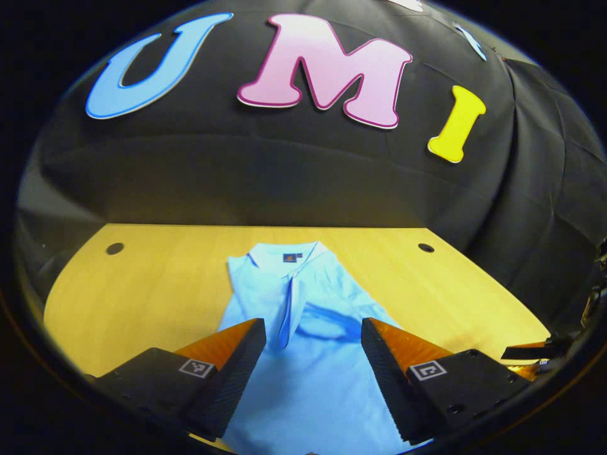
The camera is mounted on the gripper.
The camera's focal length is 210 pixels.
* **the light blue shirt at (305, 329) observed depth:** 23.1 centimetres
* **the spot at pixel (164, 182) observed depth:** 37.0 centimetres
* **the spot at pixel (420, 292) observed depth:** 32.2 centimetres
* **the spot at pixel (396, 279) observed depth:** 35.7 centimetres
* **the spot at pixel (429, 160) observed depth:** 44.4 centimetres
* **the spot at pixel (160, 256) observed depth:** 33.2 centimetres
* **the spot at pixel (285, 175) z distance from camera:** 41.9 centimetres
* **the spot at pixel (312, 280) camera distance:** 33.4 centimetres
